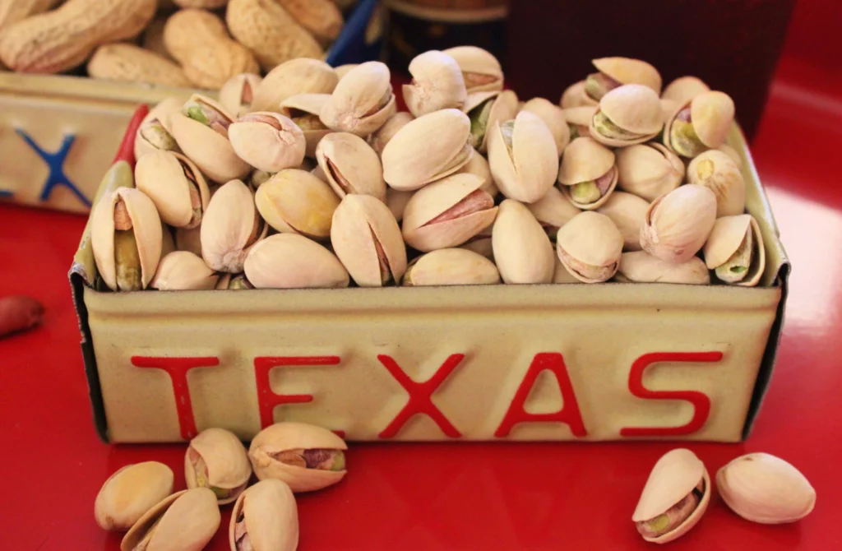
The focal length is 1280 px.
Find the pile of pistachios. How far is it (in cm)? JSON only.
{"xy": [430, 182], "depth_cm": 27.1}
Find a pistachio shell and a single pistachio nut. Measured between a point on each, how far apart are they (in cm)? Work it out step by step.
Pistachio shell: at (293, 265), depth ≈ 25.8 cm
Single pistachio nut: at (127, 239), depth ≈ 26.3 cm
Difference in the image plane ≈ 3.5 cm
Depth difference = 26.3 - 25.8 = 0.5 cm
Total distance = √(difference in the image plane² + depth difference²) = √(3.5² + 0.5²) = 3.5 cm
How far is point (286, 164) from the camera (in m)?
0.269
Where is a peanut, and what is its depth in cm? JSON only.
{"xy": [134, 66], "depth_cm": 34.9}
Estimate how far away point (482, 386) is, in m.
0.267
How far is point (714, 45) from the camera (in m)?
0.352
